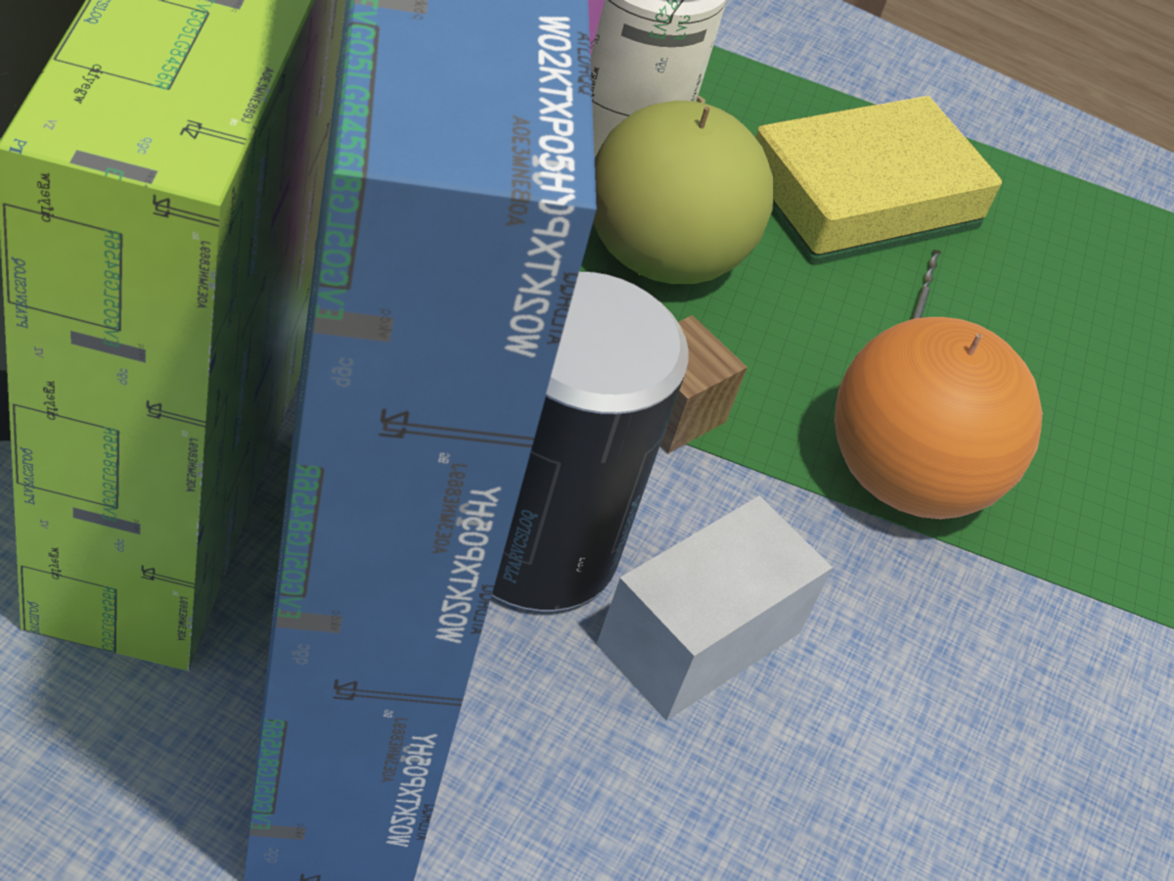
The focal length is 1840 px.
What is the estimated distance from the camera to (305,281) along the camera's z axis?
695 millimetres

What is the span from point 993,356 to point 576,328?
19.3 cm

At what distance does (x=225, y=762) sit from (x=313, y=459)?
0.22 m

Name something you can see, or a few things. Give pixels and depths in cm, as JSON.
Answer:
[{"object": "can", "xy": [592, 444], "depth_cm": 62.1}, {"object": "sponge", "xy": [875, 178], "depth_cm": 86.0}]

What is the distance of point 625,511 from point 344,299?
0.28 m

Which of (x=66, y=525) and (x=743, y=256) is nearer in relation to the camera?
(x=66, y=525)

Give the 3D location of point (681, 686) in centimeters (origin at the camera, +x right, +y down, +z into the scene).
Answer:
(3.4, 8.8, 65.9)

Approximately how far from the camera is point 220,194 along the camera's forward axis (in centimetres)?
48.8

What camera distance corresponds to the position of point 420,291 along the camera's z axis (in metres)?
0.40

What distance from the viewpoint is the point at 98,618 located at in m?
0.63

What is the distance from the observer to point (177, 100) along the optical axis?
1.670 feet

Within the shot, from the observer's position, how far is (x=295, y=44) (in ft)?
1.77

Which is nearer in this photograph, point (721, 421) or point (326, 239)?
point (326, 239)

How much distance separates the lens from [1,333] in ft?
2.15

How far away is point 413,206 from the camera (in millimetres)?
381

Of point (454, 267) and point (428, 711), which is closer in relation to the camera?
point (454, 267)

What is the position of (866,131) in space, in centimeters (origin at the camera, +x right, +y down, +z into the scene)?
(13.4, -14.8, 88.3)

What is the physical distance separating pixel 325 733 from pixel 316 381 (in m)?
0.15
